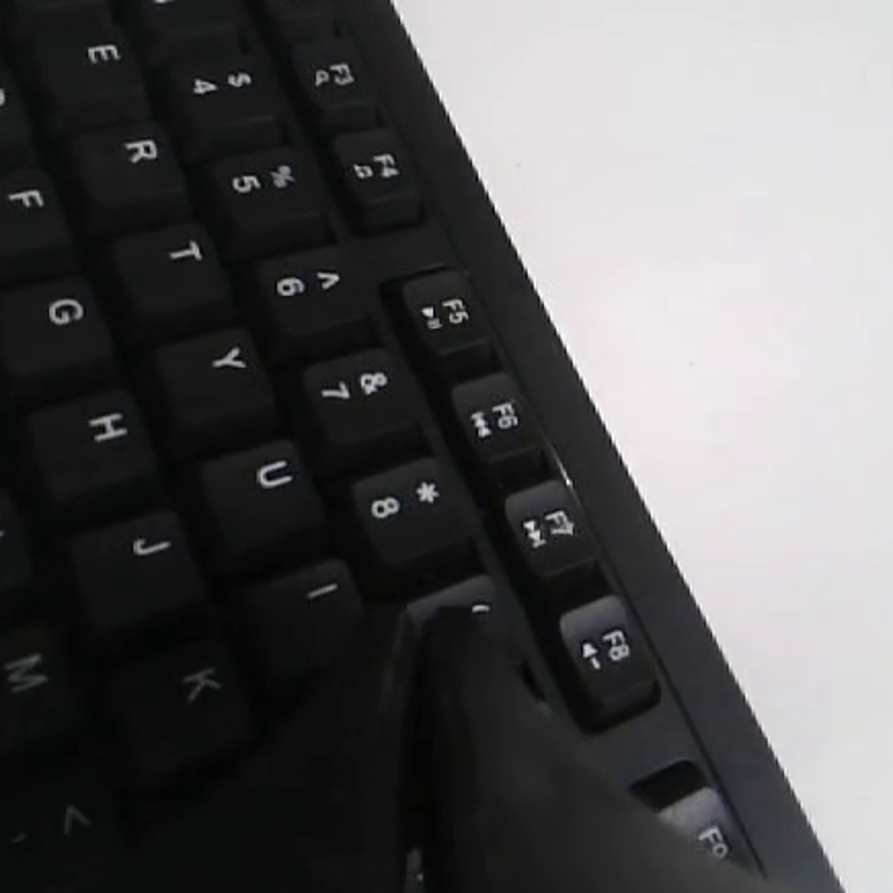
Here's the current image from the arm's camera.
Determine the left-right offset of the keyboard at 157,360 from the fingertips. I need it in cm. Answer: left by 3.6 cm
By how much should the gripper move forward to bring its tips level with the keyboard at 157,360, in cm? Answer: ~3.9 cm
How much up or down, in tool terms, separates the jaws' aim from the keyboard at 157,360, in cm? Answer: up by 3.5 cm
